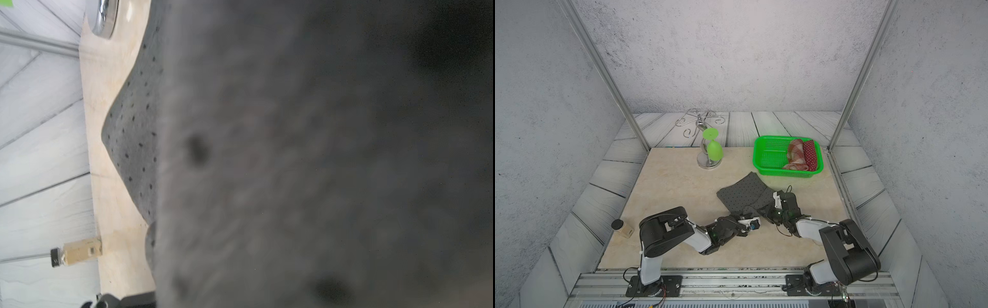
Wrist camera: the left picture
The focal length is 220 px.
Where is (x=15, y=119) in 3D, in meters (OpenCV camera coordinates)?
(-0.623, -0.087, 0.506)

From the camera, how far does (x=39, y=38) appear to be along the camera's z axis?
0.54 meters

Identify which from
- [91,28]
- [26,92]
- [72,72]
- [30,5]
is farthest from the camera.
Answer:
[72,72]

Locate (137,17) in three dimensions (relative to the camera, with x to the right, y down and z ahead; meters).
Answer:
(-0.131, -0.152, 0.247)

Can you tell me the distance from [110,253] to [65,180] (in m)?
0.29

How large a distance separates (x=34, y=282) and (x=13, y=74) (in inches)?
20.88

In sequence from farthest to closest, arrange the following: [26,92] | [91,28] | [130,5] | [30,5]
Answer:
1. [26,92]
2. [30,5]
3. [91,28]
4. [130,5]

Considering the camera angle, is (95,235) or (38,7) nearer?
(38,7)

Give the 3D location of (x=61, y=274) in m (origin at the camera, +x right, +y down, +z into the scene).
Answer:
(-0.520, 0.317, 0.531)

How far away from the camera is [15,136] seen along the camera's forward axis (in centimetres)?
50.4

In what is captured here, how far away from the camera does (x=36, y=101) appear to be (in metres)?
0.54

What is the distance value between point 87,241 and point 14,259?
0.21m

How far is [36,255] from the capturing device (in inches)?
19.83

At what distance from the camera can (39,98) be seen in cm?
54.2

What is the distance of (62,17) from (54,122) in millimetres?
262

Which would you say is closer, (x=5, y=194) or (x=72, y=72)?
(x=5, y=194)

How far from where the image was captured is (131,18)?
0.863ft

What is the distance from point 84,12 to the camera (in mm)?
479

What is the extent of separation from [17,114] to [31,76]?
4.16 inches

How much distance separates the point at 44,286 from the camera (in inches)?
19.96

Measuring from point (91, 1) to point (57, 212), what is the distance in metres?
0.53

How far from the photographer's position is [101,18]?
0.30m

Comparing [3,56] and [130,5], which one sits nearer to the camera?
[130,5]
